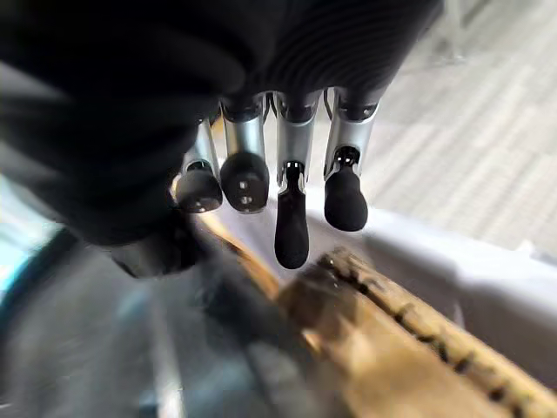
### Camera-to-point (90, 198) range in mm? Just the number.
60

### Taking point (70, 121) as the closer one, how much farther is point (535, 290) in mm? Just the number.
114

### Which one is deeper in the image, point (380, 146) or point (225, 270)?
point (380, 146)

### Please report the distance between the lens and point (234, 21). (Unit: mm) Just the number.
44

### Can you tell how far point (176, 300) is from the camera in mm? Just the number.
115

